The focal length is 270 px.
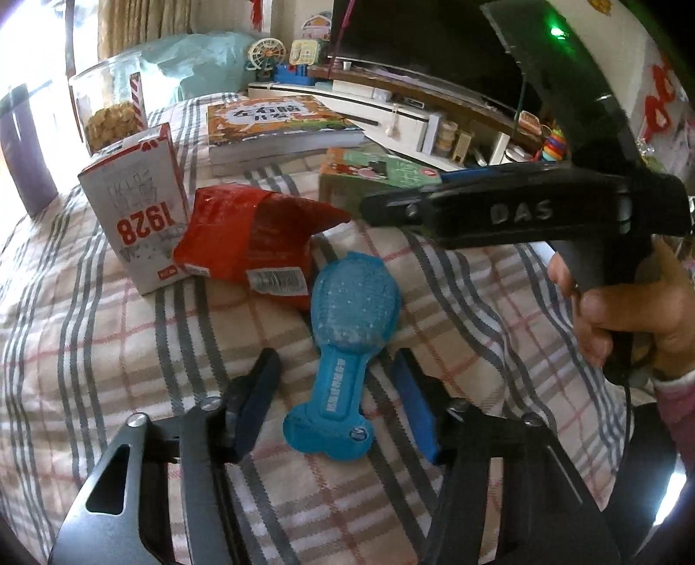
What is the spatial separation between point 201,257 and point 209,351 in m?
0.045

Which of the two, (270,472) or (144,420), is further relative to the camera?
(270,472)

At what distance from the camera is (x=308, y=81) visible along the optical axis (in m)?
1.223

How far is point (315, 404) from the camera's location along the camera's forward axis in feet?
0.337

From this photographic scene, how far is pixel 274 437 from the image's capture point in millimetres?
99

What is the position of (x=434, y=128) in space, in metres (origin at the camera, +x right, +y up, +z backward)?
(0.488, 0.770, -1.084)

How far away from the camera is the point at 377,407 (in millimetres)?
109

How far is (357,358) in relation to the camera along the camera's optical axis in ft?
0.384

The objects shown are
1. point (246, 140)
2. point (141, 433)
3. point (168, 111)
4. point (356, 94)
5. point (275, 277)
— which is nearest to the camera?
point (141, 433)

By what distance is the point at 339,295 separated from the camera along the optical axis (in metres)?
0.130

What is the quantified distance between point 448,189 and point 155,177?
0.395 feet

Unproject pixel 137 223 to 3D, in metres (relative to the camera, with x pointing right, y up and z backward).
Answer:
(-0.097, 0.031, -0.104)

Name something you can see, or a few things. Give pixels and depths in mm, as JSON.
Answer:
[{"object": "red wrapper", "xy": [256, 243], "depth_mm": 114}, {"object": "blue brush", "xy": [342, 330], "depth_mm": 121}]

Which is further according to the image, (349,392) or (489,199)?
(349,392)

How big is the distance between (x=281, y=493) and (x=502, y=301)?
170 mm

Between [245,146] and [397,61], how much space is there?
142.1cm

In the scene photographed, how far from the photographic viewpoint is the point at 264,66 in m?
1.258

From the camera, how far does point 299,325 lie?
0.130m
